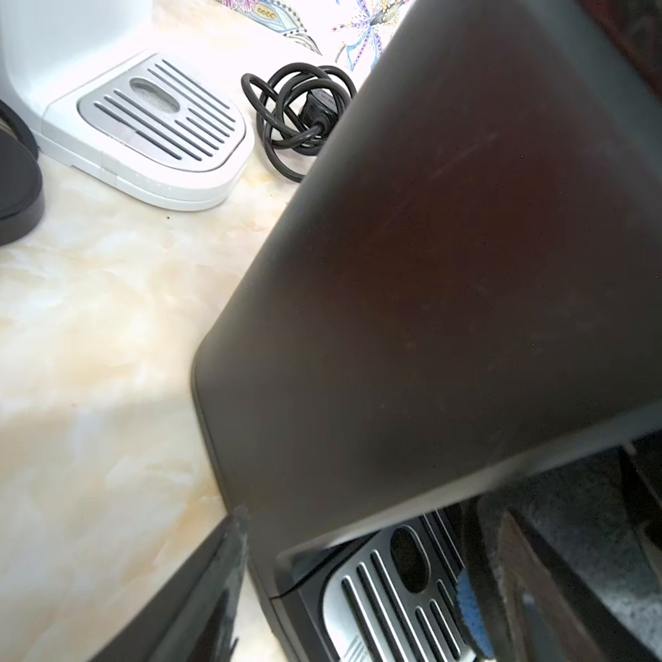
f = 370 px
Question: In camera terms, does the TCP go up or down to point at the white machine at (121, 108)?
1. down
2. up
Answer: 2

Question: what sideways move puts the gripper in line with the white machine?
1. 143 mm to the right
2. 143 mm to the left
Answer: 2

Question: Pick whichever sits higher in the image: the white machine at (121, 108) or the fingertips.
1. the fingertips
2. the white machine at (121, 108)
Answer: 2

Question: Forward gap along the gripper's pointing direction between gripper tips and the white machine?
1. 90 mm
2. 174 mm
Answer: 2

